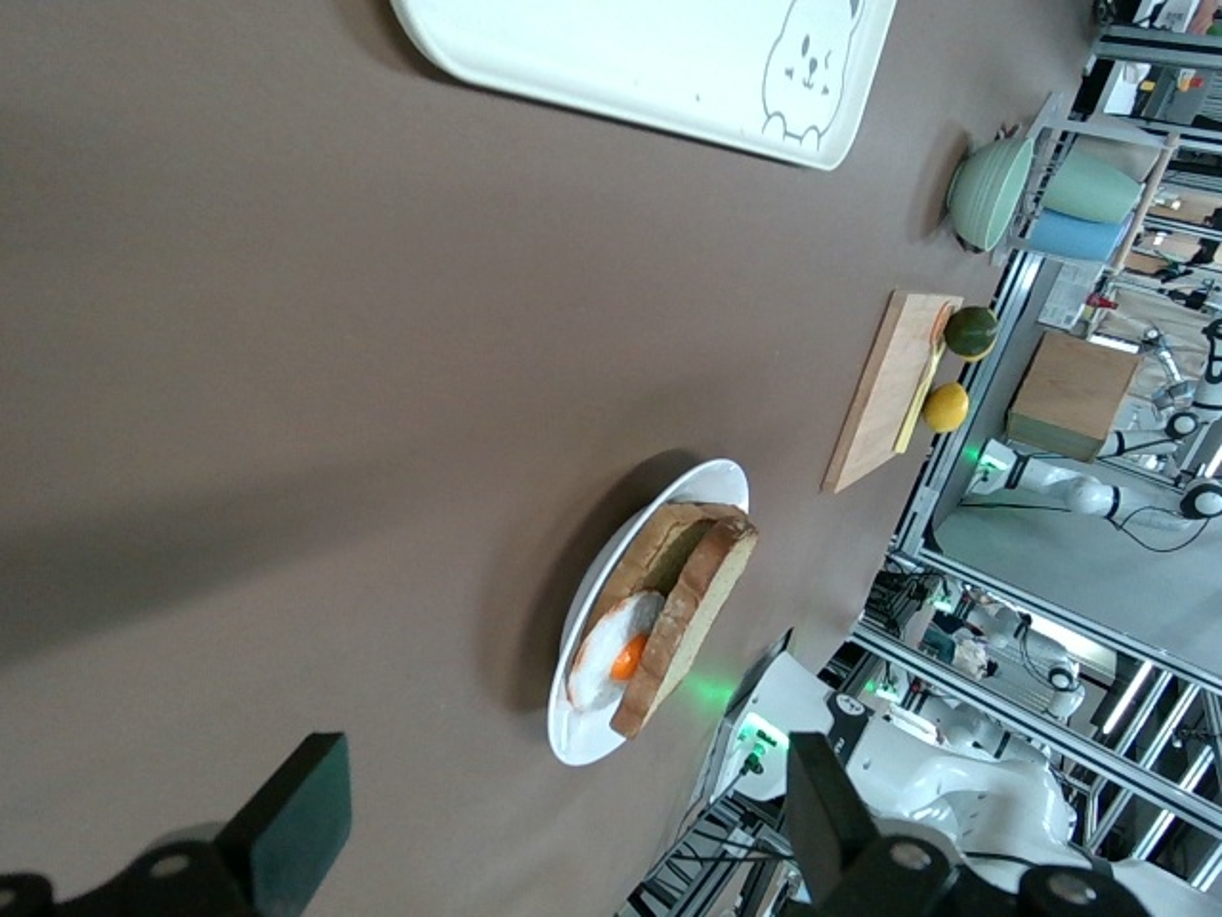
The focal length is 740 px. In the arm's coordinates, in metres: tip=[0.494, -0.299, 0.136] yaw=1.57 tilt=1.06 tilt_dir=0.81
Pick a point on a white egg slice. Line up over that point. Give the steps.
White egg slice: pixel (592, 686)
Spot straight below the gripper: (220, 489)
Gap right in the picture ~ 0.131 m
Gap up in the picture ~ -0.253 m
Picture right, in the arm's axes = (cos(yaw), sin(yaw)) = (cos(1.57), sin(1.57)) = (0.001, 1.000)
Picture up, in the arm's axes = (-sin(yaw), cos(yaw)) = (-1.000, 0.001)
Move = gap right * picture right + gap up * picture up = 0.131 * (0.001, 1.000) + (-0.253) * (-1.000, 0.001) = (0.253, 0.131) m
New position = tip + move = (0.494, -0.299) + (0.253, 0.131) = (0.747, -0.168) m
Length of the move = sqrt(0.253**2 + 0.131**2) = 0.285 m
Lined up before moving (within 0.02 m)? 0.285 >= 0.02, so no
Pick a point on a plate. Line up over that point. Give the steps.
Plate: pixel (583, 736)
Spot straight below the gripper: (220, 489)
Gap right in the picture ~ 0.118 m
Gap up in the picture ~ -0.295 m
Picture right, in the arm's axes = (cos(yaw), sin(yaw)) = (cos(1.57), sin(1.57)) = (0.001, 1.000)
Picture up, in the arm's axes = (-sin(yaw), cos(yaw)) = (-1.000, 0.001)
Move = gap right * picture right + gap up * picture up = 0.118 * (0.001, 1.000) + (-0.295) * (-1.000, 0.001) = (0.295, 0.118) m
New position = tip + move = (0.494, -0.299) + (0.295, 0.118) = (0.789, -0.181) m
Length of the move = sqrt(0.295**2 + 0.118**2) = 0.318 m
Lined up before moving (within 0.02 m)? 0.318 >= 0.02, so no
